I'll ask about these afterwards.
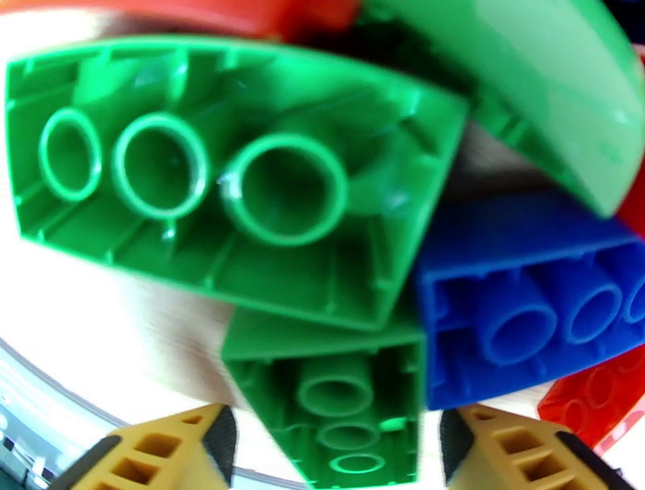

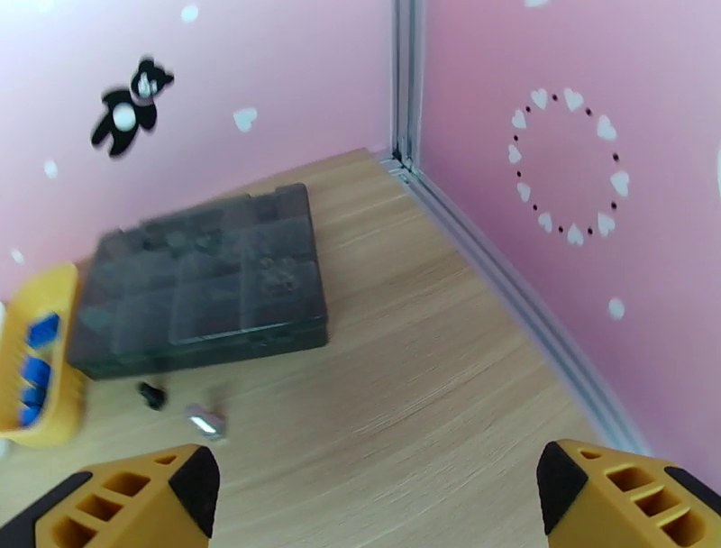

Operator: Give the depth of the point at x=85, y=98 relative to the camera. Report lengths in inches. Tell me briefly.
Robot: About 12.7 inches.
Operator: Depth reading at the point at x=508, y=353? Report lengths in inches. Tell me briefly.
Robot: About 14.1 inches from the camera.
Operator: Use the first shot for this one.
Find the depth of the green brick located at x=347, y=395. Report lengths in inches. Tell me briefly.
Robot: Somewhere near 2.2 inches.
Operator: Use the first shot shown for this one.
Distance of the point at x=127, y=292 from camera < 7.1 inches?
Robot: yes
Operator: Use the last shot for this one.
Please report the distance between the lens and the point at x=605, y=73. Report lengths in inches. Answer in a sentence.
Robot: The camera is 9.9 inches from the point at x=605, y=73.
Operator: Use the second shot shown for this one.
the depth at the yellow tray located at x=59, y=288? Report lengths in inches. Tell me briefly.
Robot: Estimated at 15.2 inches.
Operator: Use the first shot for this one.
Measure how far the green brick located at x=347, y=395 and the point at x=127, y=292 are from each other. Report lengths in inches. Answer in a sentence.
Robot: My estimate is 2.3 inches.
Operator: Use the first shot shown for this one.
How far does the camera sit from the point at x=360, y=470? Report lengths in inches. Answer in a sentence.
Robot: It's 2.8 inches away.
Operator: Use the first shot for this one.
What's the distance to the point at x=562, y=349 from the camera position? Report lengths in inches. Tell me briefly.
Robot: Around 2.0 inches.
